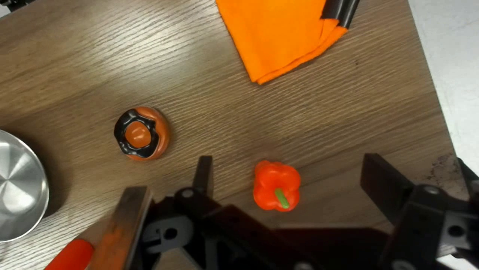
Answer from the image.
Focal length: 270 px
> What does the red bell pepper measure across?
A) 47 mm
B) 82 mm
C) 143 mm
A)
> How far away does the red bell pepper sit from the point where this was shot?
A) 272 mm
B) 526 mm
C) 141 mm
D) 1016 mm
A)
